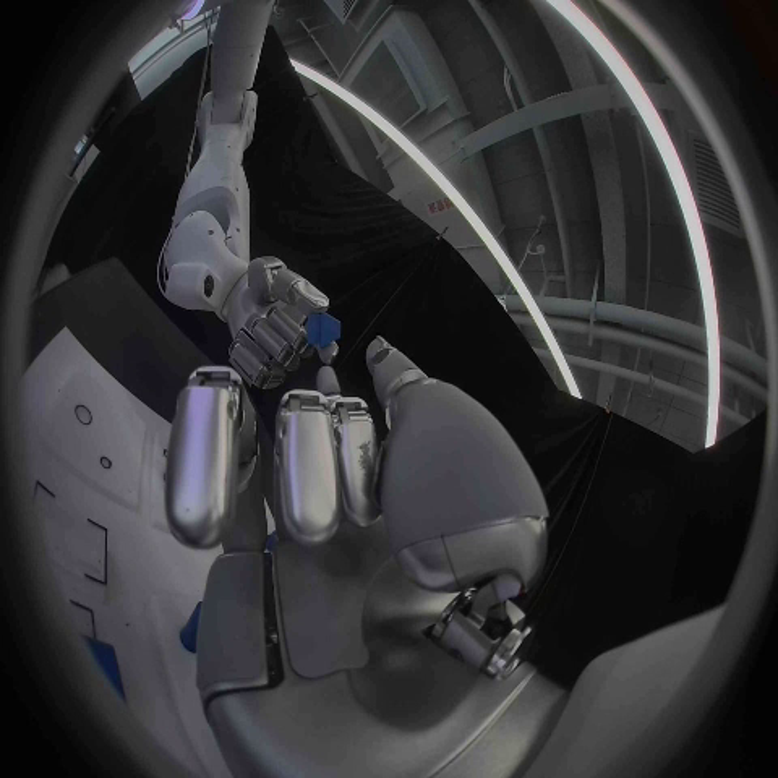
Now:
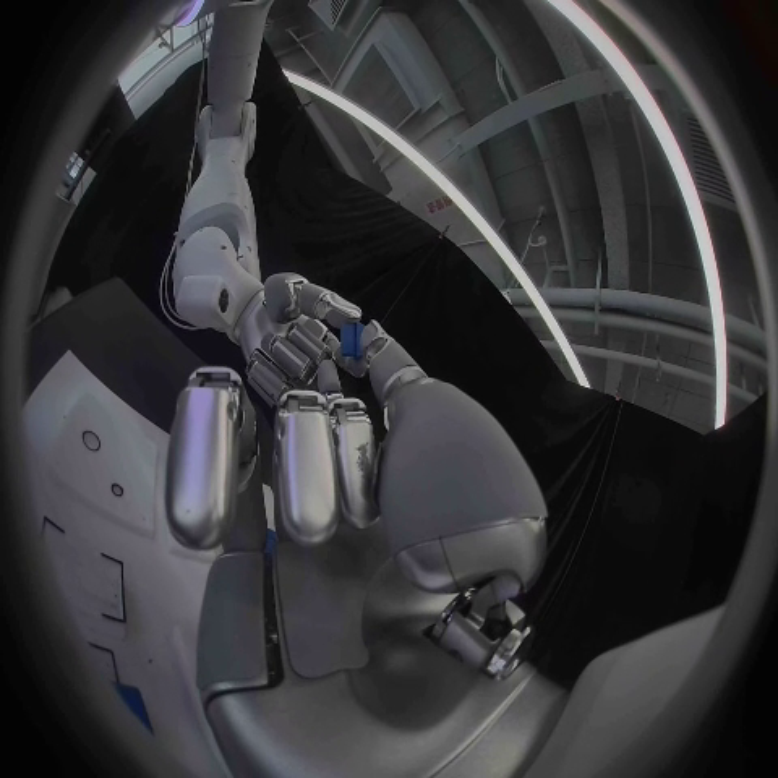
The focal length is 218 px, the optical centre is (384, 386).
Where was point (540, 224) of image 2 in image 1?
[540, 233]
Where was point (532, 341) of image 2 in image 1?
[525, 348]
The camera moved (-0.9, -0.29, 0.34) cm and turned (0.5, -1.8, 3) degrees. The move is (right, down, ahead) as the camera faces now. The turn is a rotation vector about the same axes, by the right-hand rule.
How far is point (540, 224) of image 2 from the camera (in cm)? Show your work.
In image 1: (540, 233)
Lens distortion: too large to triangulate
Estimated depth: about 158.3 cm
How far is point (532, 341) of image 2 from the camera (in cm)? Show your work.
In image 1: (525, 348)
Lens distortion: too large to triangulate
Estimated depth: about 96.7 cm
